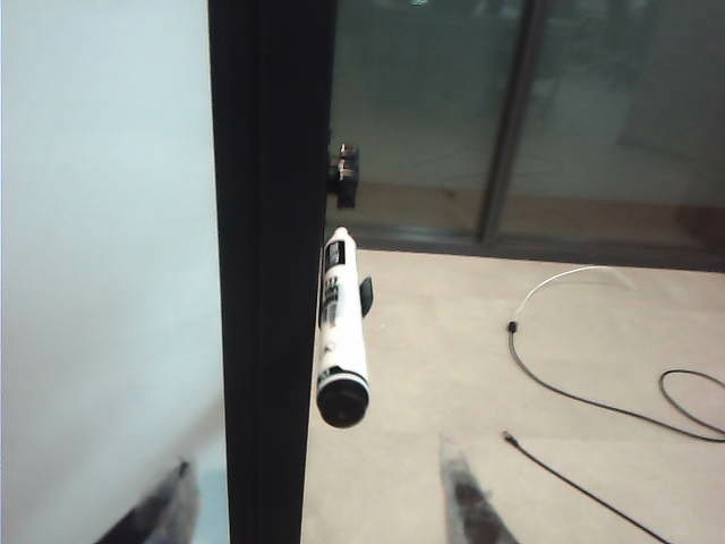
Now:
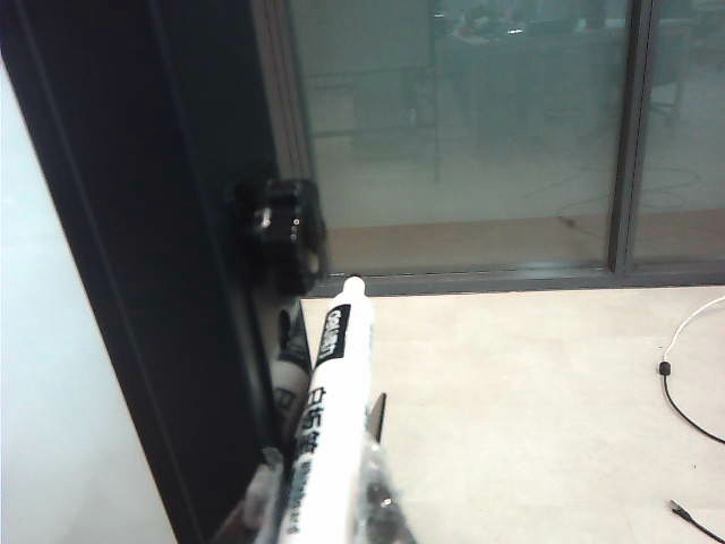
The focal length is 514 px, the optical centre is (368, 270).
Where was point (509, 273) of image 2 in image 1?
[393, 234]
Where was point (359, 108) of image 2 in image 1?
hidden
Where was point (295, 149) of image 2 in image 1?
hidden
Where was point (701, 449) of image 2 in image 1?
[533, 392]
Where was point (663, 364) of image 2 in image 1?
[511, 323]
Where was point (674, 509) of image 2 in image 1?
[507, 437]
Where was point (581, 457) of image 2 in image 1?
[438, 395]
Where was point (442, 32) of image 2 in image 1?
out of view
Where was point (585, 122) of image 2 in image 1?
[474, 103]
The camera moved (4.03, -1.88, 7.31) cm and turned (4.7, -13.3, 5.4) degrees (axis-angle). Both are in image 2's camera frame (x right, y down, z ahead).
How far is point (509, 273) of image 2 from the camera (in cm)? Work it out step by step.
Same point in image 1: (393, 234)
Lens distortion: small
With the camera's turn undone = (393, 234) rotated by (-4.7, 13.3, -5.4) degrees = (514, 268)
Disparity in x = 514 - 509 = 5 px, too small to triangulate
Depth ~ 182.2 cm
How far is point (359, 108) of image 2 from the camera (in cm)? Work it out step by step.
Same point in image 1: hidden, so can't triangulate
Depth ~ 162.2 cm
